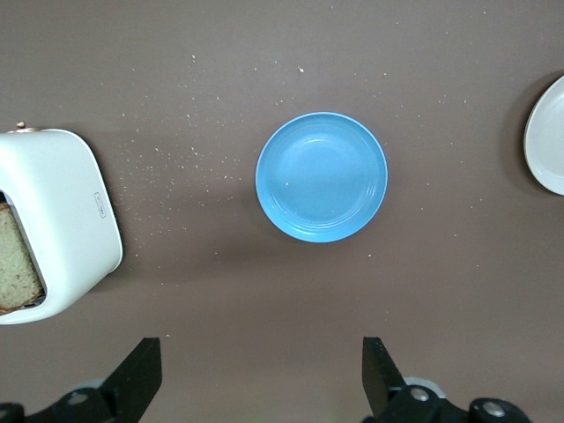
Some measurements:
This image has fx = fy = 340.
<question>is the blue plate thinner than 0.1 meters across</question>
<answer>No.</answer>
